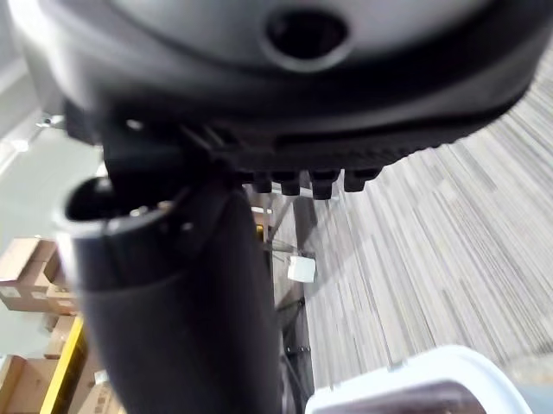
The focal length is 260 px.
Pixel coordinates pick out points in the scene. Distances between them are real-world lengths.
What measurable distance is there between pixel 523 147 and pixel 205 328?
0.85m

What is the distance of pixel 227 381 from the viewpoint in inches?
2.56

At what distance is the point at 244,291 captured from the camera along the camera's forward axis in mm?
67

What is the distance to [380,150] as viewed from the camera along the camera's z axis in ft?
0.20

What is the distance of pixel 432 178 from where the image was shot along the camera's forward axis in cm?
86.2

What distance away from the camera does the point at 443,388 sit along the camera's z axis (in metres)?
0.22

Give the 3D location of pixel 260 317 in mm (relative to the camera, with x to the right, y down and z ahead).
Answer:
(-6, 30, 73)

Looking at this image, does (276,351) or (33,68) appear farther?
(276,351)

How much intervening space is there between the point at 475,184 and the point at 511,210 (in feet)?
0.39

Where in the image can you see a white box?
(302, 269)

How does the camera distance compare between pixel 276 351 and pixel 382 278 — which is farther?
pixel 382 278

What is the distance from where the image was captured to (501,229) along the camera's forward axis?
65.8cm

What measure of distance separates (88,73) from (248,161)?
3.4 centimetres

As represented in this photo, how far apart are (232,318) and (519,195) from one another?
81.8 centimetres

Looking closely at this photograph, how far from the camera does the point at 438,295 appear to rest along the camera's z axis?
0.80m

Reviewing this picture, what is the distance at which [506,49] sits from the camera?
47mm

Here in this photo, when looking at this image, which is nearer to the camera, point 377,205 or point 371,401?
point 371,401

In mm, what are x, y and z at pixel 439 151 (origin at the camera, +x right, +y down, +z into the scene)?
(511, -196, 847)
